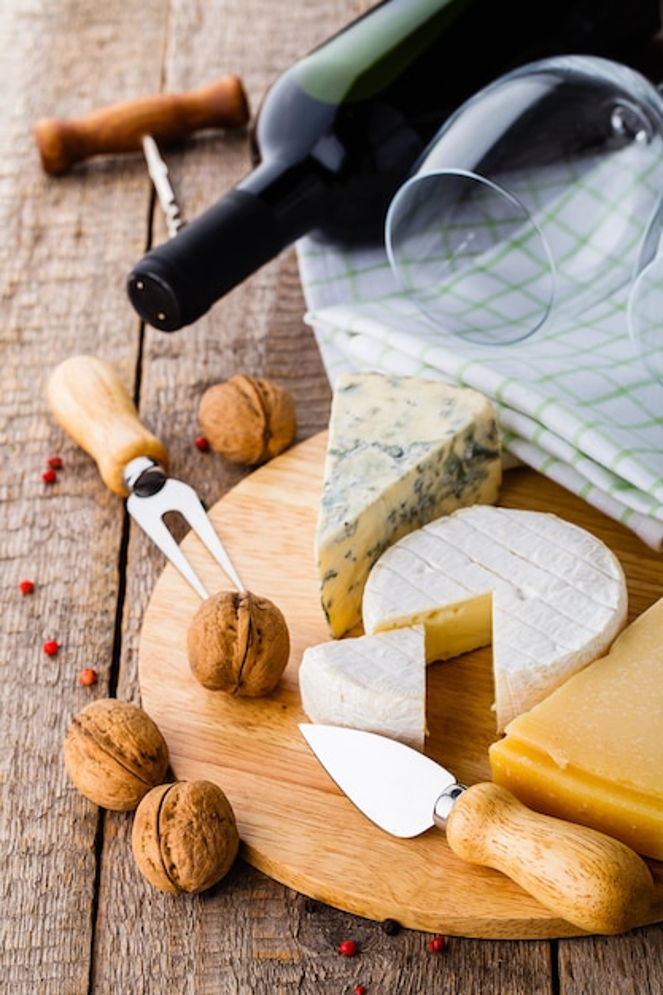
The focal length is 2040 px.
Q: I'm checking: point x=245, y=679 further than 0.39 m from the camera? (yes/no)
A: yes
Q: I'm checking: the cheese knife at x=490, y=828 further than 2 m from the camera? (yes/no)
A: no
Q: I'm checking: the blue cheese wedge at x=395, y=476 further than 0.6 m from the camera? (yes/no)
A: yes
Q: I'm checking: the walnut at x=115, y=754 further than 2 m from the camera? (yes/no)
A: no
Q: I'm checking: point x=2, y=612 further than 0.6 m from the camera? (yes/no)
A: yes
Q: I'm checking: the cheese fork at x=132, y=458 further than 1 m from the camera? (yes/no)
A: no
